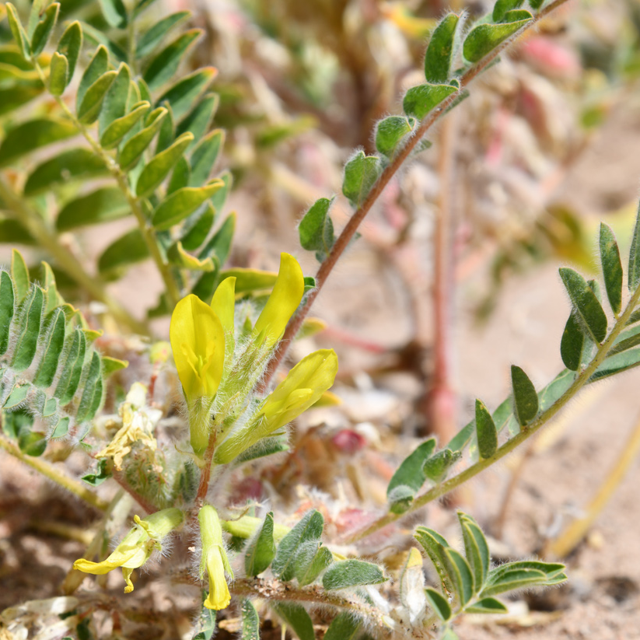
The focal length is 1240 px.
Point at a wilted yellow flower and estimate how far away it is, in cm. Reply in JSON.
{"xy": [135, 545], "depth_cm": 18.6}
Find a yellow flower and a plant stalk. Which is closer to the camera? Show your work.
Yellow flower: at (284, 402), depth ≈ 18.6 cm
Plant stalk: at (32, 461), depth ≈ 21.4 cm
Compare the depths: 18.6 < 21.4
Closer: yellow flower
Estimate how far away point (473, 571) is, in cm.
18.7
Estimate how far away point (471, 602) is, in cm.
18.8
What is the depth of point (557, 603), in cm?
26.7
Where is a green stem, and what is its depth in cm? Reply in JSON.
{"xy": [547, 413], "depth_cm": 19.8}
